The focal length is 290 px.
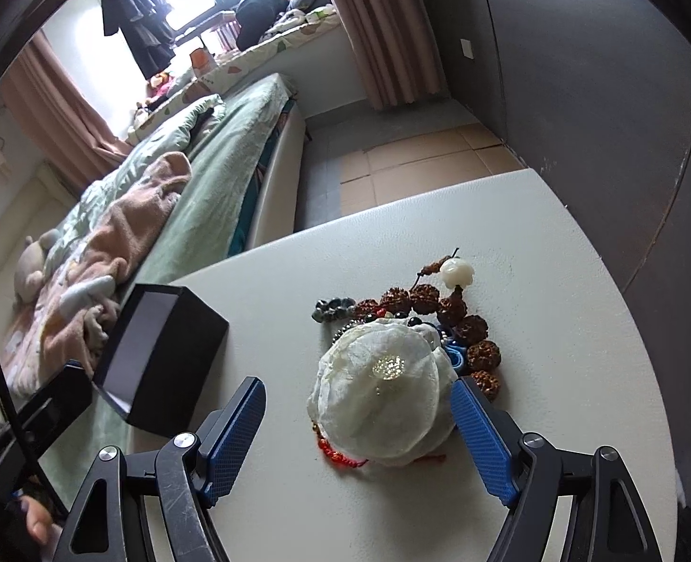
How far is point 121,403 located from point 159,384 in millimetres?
65

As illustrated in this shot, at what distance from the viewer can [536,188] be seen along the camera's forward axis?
20.2 cm

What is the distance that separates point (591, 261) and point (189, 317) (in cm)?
29.8

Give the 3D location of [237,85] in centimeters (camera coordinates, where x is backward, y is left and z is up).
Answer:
(-127.8, 60.2, 109.8)

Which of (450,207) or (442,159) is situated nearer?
(450,207)

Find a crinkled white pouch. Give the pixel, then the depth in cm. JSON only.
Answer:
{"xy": [380, 386], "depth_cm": 11.2}

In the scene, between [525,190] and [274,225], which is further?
[274,225]

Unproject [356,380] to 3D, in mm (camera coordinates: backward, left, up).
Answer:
(-113, -4, -40)

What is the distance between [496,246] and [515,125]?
2.998ft

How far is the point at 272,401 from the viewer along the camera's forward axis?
0.184m

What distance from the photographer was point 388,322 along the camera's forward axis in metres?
0.133

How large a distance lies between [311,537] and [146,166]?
89.0cm

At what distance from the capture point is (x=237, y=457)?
0.076 meters

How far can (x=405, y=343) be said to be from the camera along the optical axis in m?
0.120

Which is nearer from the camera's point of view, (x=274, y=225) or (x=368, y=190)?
(x=274, y=225)

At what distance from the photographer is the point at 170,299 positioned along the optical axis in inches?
9.32

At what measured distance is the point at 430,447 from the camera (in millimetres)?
115

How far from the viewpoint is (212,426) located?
7.8 centimetres
